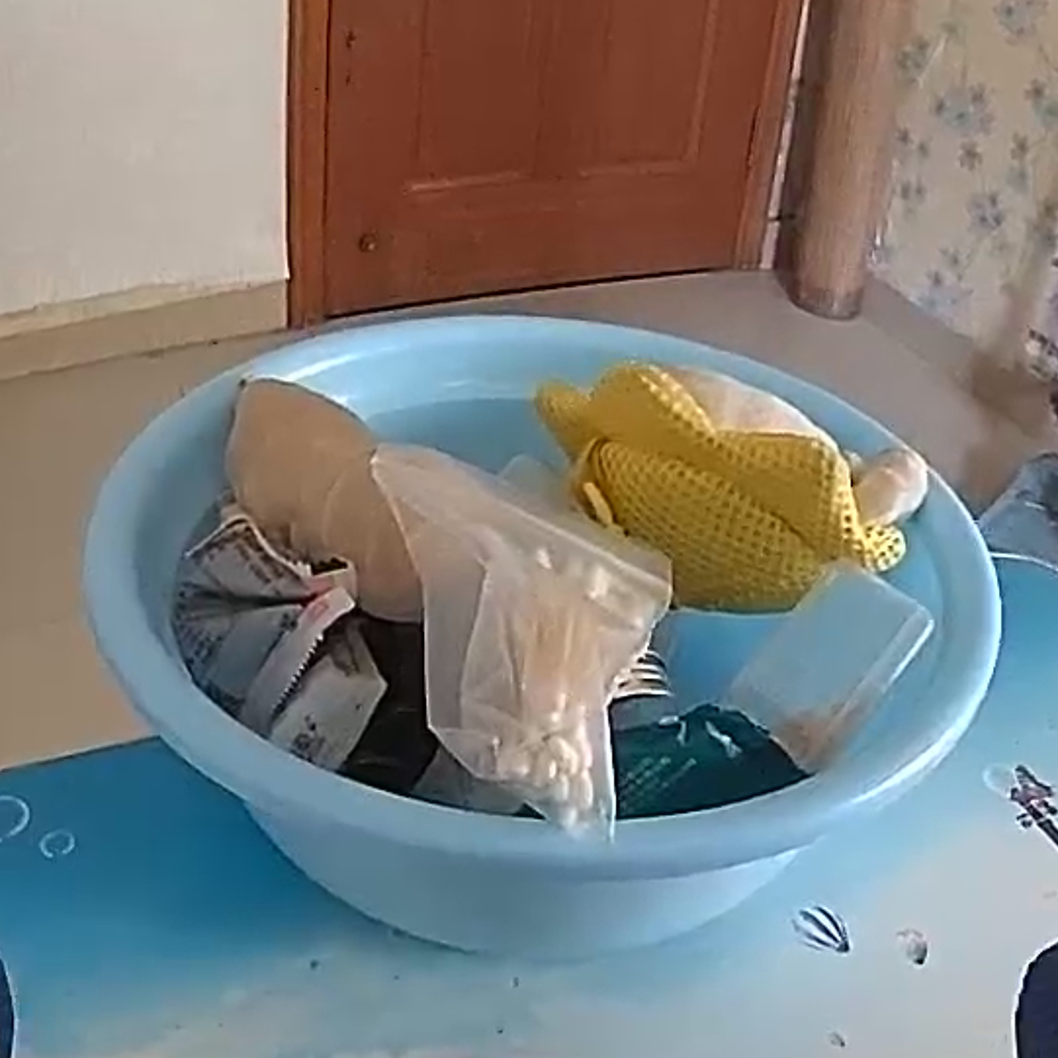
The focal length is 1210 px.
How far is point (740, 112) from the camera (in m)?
1.928
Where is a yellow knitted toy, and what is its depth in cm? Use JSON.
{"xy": [748, 513], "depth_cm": 30.3}
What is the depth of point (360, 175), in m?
1.708
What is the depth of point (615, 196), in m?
1.922
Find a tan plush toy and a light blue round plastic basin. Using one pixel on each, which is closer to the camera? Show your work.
Tan plush toy: at (323, 523), depth ≈ 29.4 cm
Light blue round plastic basin: at (454, 380), depth ≈ 42.3 cm
Compare the depths: 29.4 < 42.3
Closer to the camera: tan plush toy
